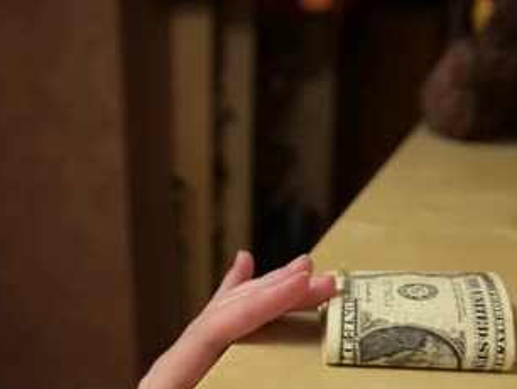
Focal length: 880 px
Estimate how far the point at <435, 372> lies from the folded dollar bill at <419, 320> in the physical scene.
1.9 centimetres
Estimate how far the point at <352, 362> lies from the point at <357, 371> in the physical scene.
0.3 centimetres
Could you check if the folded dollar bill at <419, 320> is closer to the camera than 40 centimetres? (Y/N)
Y
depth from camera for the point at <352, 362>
30.5 centimetres
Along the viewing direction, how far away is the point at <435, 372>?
30.2 centimetres
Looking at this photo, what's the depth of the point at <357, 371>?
30.4 centimetres
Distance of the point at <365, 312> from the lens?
30.9 centimetres
